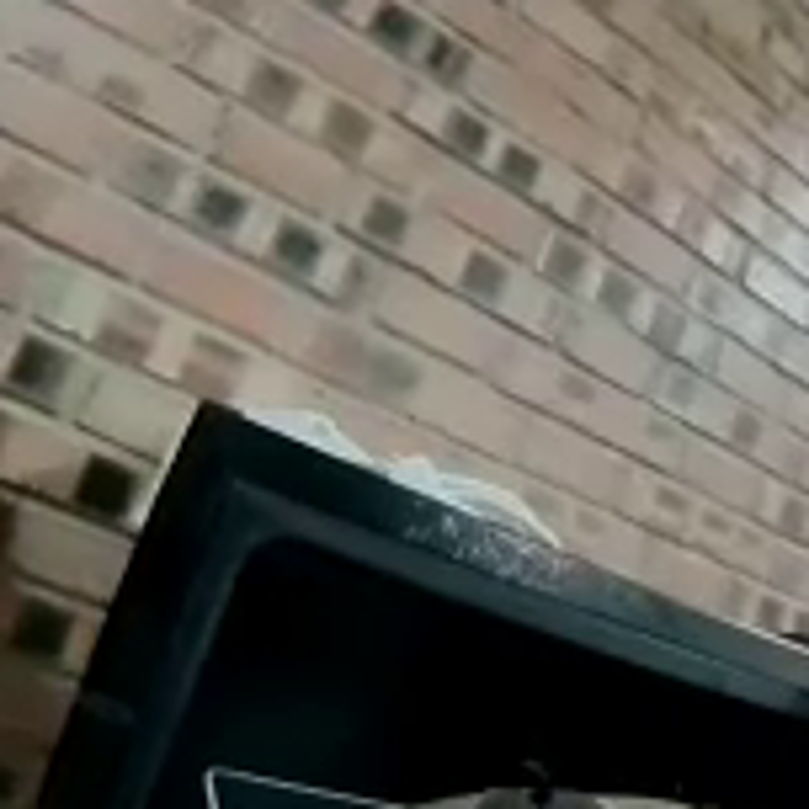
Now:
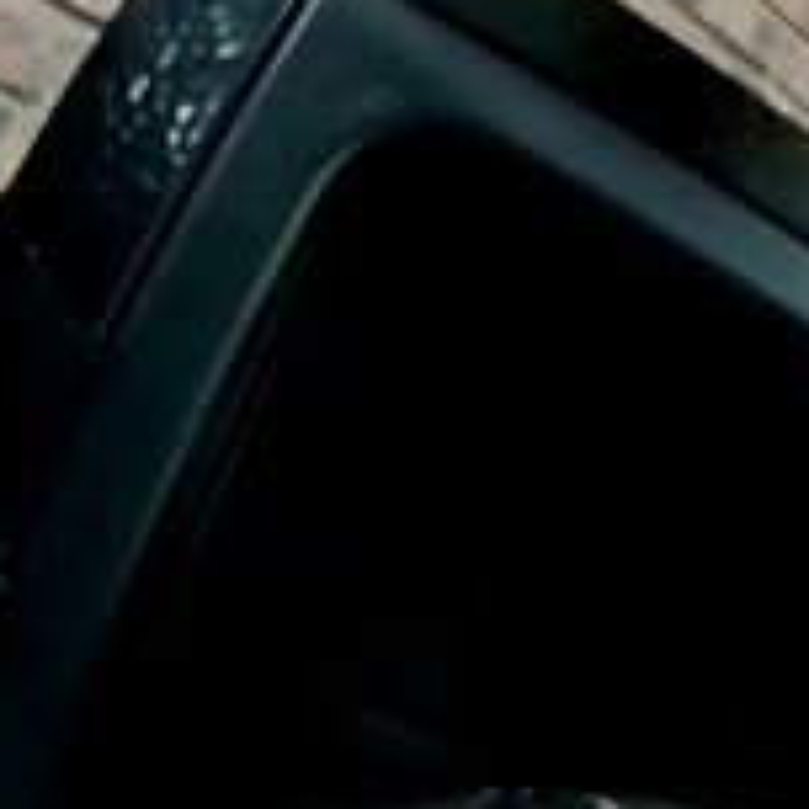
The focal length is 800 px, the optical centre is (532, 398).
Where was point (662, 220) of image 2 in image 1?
[373, 561]
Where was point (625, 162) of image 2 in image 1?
[356, 540]
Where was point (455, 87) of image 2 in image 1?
[285, 522]
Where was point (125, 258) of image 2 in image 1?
[171, 603]
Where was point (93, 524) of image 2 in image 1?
[167, 694]
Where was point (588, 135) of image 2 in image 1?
[340, 532]
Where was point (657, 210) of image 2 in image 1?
[370, 557]
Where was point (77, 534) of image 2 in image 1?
[162, 698]
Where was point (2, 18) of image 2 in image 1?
out of view
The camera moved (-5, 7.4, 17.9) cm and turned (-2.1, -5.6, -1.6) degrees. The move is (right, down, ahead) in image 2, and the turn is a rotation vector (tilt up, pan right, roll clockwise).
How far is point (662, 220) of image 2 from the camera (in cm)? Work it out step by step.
In image 1: (373, 561)
Lens distortion: small
With the camera's turn undone = (373, 561) rotated by (2.1, 5.6, 1.6) degrees = (450, 525)
Disparity in y = 525 - 220 = 305 px
Pixels from centre = 525 - 398 = 127 px
Depth = (focal length * move down - pixels from centre * move ahead) / disparity = (800 * 7.4 - 127 * 17.9) / 305 = (5920 - 2273.3) / 305 = 3646.7 / 305 = 12.0 cm
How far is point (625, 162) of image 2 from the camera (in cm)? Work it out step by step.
In image 1: (356, 540)
Lens distortion: small
With the camera's turn undone = (356, 540) rotated by (2.1, 5.6, 1.6) degrees = (434, 504)
Disparity in y = 504 - 162 = 342 px
Pixels from centre = 504 - 398 = 106 px
Depth = (focal length * move down - pixels from centre * move ahead) / disparity = (800 * 7.4 - 106 * 17.9) / 342 = (5920 - 1897.4) / 342 = 4022.6 / 342 = 11.8 cm
